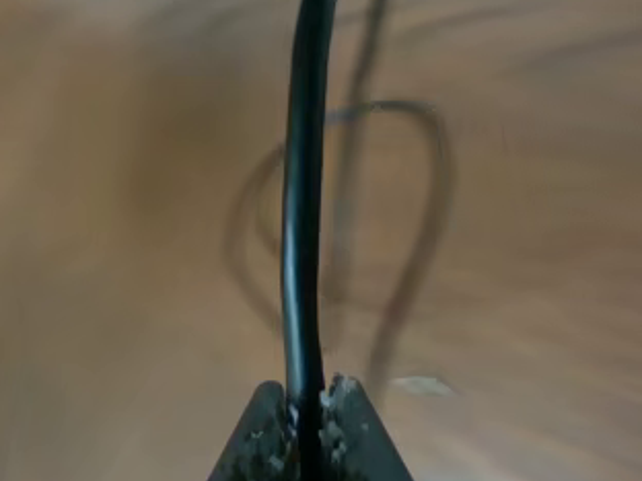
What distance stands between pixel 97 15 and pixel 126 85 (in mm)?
132

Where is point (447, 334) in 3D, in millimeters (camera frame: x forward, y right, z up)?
(398, 74, -54)

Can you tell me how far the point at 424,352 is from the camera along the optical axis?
0.403 metres

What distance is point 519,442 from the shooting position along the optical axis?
1.182ft

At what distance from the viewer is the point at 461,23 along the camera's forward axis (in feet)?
1.476

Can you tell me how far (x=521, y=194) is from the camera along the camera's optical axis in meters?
0.396

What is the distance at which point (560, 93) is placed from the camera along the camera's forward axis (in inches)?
15.66

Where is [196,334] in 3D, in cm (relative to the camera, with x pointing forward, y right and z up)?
(50.8, -9.4, -7.0)

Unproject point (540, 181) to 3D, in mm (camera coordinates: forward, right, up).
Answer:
(391, 127, 34)

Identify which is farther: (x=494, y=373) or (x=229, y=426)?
(x=229, y=426)

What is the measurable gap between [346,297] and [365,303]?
1.5cm

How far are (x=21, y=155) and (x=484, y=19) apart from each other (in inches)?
20.85

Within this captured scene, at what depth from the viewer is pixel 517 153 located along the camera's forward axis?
0.404 meters

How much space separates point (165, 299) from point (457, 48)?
0.294m

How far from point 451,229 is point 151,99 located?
1.119ft

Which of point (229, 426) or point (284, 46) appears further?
point (284, 46)

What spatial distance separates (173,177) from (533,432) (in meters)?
0.357

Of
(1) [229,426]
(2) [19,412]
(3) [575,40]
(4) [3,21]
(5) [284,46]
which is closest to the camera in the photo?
(3) [575,40]

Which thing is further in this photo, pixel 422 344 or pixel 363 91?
pixel 363 91

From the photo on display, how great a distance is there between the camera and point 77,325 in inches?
23.24

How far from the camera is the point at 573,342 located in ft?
1.176

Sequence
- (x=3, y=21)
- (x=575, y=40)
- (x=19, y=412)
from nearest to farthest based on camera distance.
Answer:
(x=575, y=40), (x=19, y=412), (x=3, y=21)

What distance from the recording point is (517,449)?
1.180ft
